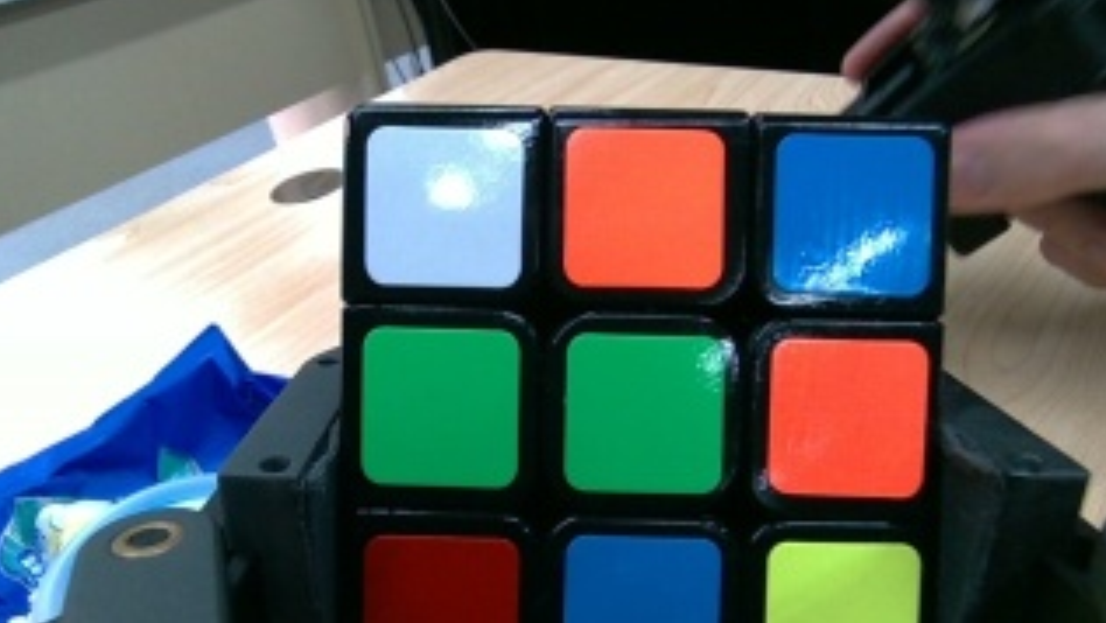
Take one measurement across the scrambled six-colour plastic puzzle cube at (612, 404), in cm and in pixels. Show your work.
Real span ≈ 6.1 cm
Opposite edges: (343, 399), (931, 412)
Apparent span = √((931 - 343)² + (412 - 399)²) = 588 px
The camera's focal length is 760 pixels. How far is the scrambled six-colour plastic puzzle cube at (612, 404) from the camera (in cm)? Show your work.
Distance = focal length · real span / apparent span = 760 · 6.1 / 588 = 7.9 cm
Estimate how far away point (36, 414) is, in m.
0.32
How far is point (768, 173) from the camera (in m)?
0.08
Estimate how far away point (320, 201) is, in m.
0.45
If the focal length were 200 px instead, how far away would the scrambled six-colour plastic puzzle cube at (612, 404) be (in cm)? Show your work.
Distance = focal length · real span / apparent span = 200 · 6.1 / 588 = 2.1 cm
